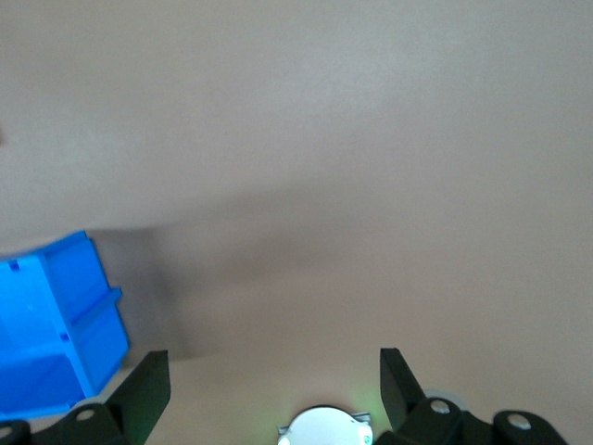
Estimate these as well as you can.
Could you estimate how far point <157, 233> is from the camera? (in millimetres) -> 620mm
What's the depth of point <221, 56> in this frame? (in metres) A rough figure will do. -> 0.55m
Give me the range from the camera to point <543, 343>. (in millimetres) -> 659mm
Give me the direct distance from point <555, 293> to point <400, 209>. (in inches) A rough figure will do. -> 13in
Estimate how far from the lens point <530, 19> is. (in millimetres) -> 521mm
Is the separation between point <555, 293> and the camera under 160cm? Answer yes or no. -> Yes
